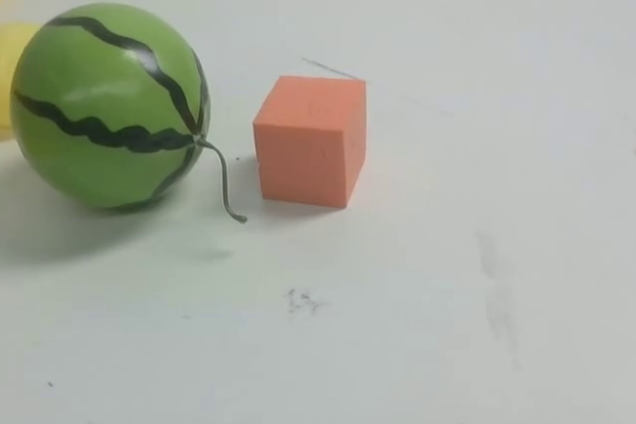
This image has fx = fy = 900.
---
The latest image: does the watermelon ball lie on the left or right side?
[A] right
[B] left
[B] left
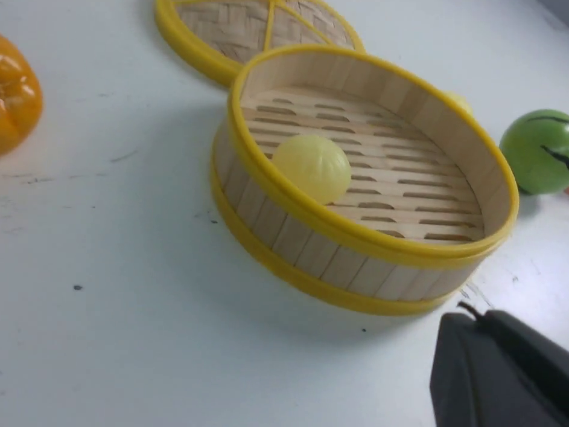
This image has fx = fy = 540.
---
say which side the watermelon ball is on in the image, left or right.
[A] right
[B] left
[A] right
